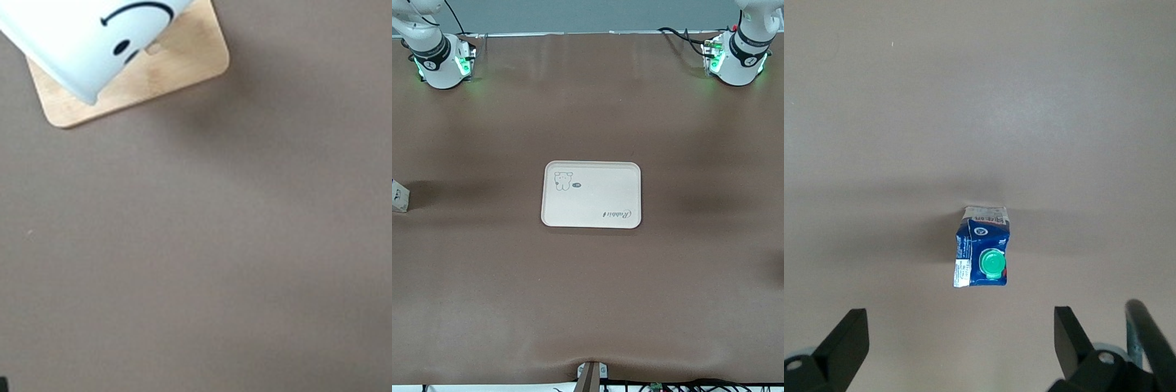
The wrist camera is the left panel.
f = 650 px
Report the depth value at the spot at (295, 248).
0.547 m
Say the depth of the spot at (278, 98).
0.545 m
Estimate how far from the lens the spot at (283, 234) is.
0.547 m
Determine whether the spot at (222, 145) is positioned at a distance of less than 1.3 m from the camera.
yep
How far into the scene is the spot at (14, 273), counting from the camera?
0.564 m
How far does the spot at (323, 303) lie from the point of view of this shot?
0.546 m
